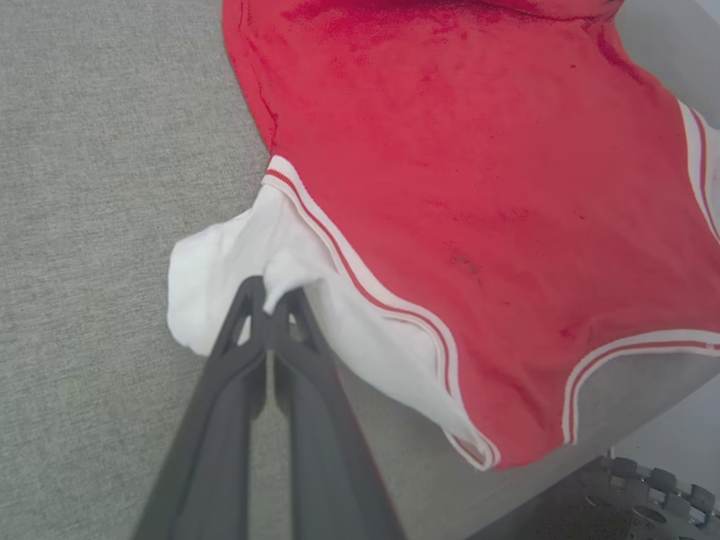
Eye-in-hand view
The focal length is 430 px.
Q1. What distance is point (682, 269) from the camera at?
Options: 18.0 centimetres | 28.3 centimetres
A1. 28.3 centimetres

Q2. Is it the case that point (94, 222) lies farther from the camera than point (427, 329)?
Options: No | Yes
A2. No

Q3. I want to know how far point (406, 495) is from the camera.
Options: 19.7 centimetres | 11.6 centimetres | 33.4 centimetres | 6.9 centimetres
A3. 19.7 centimetres

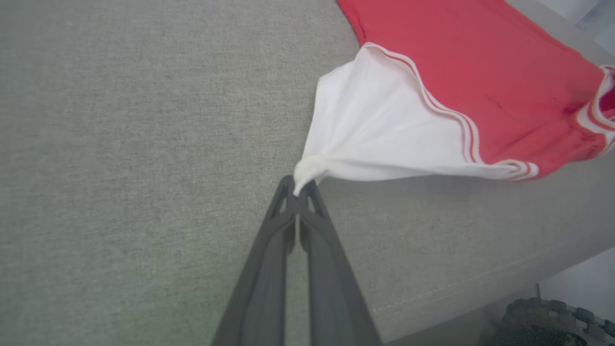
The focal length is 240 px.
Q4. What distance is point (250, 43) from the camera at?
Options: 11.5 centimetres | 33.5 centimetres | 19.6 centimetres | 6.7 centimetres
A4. 19.6 centimetres

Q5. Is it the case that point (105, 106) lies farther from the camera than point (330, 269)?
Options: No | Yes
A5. Yes

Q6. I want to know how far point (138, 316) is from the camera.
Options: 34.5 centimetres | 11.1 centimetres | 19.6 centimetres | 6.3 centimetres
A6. 11.1 centimetres

